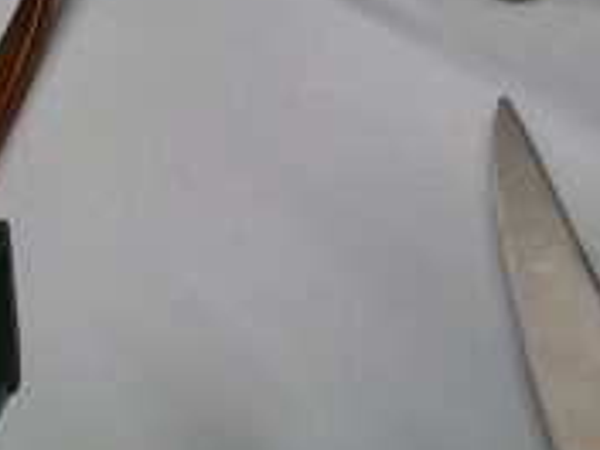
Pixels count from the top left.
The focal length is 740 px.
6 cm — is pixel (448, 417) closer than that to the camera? no
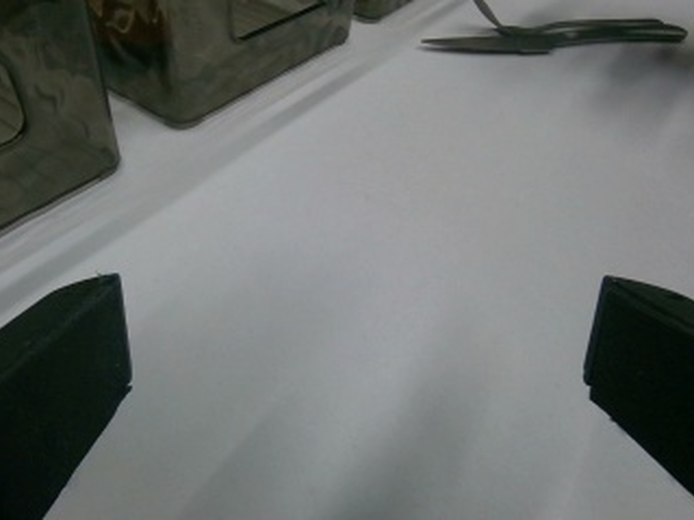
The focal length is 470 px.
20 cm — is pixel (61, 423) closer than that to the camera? yes
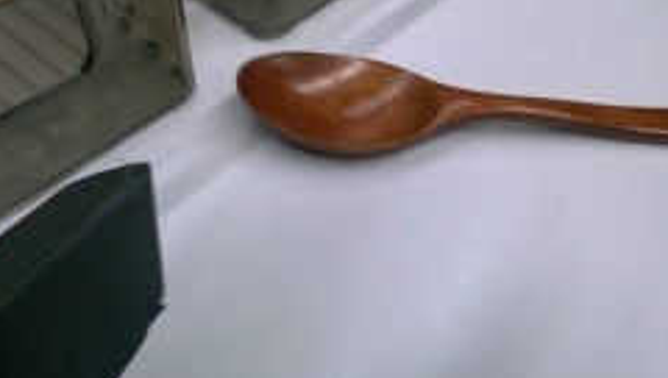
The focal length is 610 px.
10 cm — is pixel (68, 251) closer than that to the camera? yes
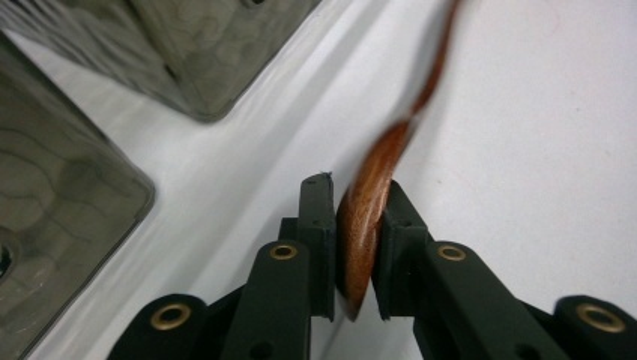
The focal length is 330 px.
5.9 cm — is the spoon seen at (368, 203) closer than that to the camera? no
